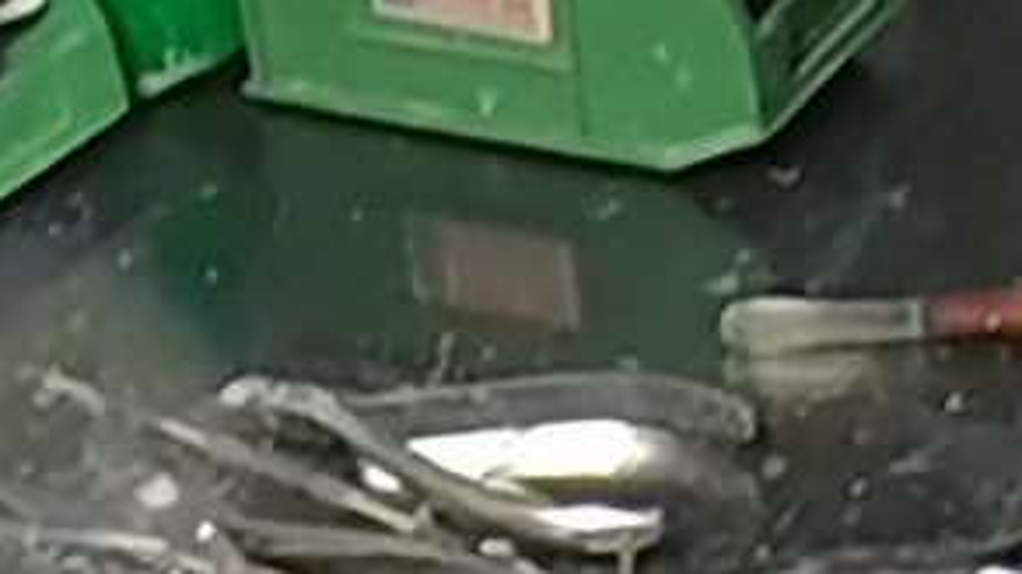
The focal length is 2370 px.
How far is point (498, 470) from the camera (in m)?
0.515
